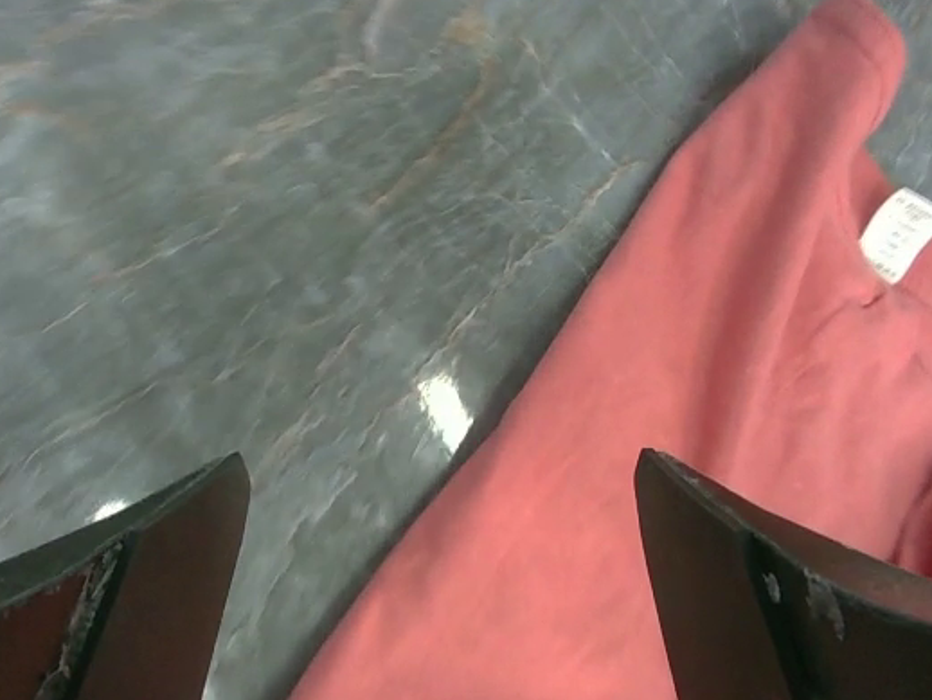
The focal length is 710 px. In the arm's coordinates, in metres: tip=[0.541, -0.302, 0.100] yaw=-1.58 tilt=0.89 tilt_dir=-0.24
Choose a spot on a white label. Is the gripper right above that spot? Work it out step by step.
White label: pixel (907, 222)
Spot straight below the gripper: (371, 429)
Offset right in the picture ~ 0.212 m
Offset up in the picture ~ 0.077 m
Picture right, in the arm's axes = (cos(yaw), sin(yaw)) = (cos(-1.58), sin(-1.58)) = (-0.009, -1.000)
Picture up, in the arm's axes = (-sin(yaw), cos(yaw)) = (1.000, -0.009)
Move = offset right * picture right + offset up * picture up = 0.212 * (-0.009, -1.000) + 0.077 * (1.000, -0.009) = (0.075, -0.213) m
New position = tip + move = (0.541, -0.302) + (0.075, -0.213) = (0.616, -0.515) m
Distance to move = sqrt(0.075**2 + (-0.213)**2) = 0.226 m
Lined up (within 0.02 m)? 0.226 >= 0.02, so no
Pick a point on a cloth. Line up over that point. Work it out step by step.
Cloth: pixel (734, 341)
Spot straight below the gripper: (371, 429)
Offset right in the picture ~ 0.133 m
Offset up in the picture ~ 0.029 m
Picture right, in the arm's axes = (cos(yaw), sin(yaw)) = (cos(-1.58), sin(-1.58)) = (-0.009, -1.000)
Picture up, in the arm's axes = (-sin(yaw), cos(yaw)) = (1.000, -0.009)
Move = offset right * picture right + offset up * picture up = 0.133 * (-0.009, -1.000) + 0.029 * (1.000, -0.009) = (0.028, -0.133) m
New position = tip + move = (0.541, -0.302) + (0.028, -0.133) = (0.569, -0.435) m
Distance to move = sqrt(0.028**2 + (-0.133)**2) = 0.136 m
Lined up before the move (within 0.02 m)? 0.136 >= 0.02, so no
